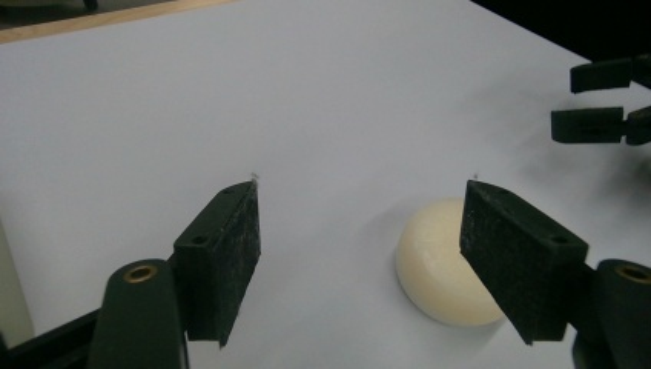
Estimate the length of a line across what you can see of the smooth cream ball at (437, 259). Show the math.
Real size ≈ 6.0 cm
Edge pixels: (420, 211), (461, 325)
Apparent size = √((461 - 420)² + (325 - 211)²) = 121 px
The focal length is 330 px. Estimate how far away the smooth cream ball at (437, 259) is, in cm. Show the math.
Distance = focal length · real size / apparent size = 330 · 6.0 / 121 = 16.4 cm
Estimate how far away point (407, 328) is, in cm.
17.3
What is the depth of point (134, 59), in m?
0.295
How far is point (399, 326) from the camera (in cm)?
17.3
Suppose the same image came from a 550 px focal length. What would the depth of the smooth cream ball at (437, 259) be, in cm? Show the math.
Distance = focal length · real size / apparent size = 550 · 6.0 / 121 = 27.3 cm
